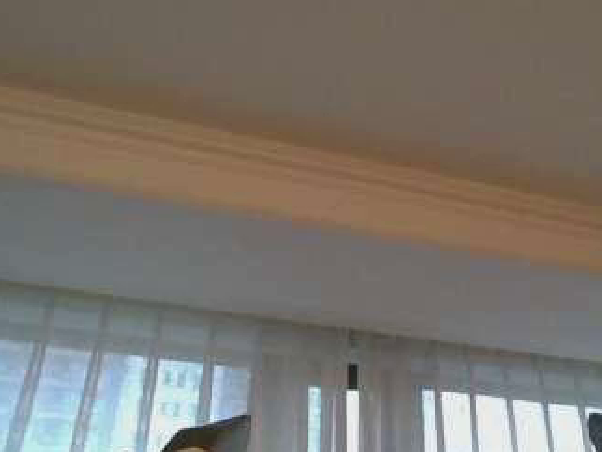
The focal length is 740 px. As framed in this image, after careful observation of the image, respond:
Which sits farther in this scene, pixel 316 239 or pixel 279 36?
pixel 316 239

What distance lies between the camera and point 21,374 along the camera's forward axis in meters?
2.571

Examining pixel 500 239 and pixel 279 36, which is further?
pixel 500 239

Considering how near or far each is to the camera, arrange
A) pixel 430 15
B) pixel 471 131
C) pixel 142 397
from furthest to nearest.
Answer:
pixel 142 397 > pixel 471 131 > pixel 430 15

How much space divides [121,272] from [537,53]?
4.722 ft

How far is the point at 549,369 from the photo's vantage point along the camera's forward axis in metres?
3.120

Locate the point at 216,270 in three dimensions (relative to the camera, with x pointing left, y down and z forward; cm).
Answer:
(26.1, 14.1, 236.0)

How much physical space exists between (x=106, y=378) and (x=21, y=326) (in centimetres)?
34.7

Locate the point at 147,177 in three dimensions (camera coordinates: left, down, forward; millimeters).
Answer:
(405, -129, 2033)

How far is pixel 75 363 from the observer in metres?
2.630

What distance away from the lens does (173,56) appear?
1893 millimetres

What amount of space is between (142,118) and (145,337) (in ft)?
3.188

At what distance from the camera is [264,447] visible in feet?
8.586

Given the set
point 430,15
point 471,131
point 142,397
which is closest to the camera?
point 430,15

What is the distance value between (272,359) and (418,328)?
579mm

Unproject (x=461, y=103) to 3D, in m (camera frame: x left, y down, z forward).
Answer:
(-0.436, -0.332, 1.954)

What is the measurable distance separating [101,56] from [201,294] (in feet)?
3.015

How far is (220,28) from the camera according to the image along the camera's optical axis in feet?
5.909

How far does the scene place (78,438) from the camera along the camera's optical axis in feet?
8.202

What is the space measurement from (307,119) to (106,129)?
0.540 metres

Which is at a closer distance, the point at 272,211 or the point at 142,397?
the point at 272,211

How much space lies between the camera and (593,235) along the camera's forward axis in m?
2.287

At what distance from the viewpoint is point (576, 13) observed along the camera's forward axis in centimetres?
165.9
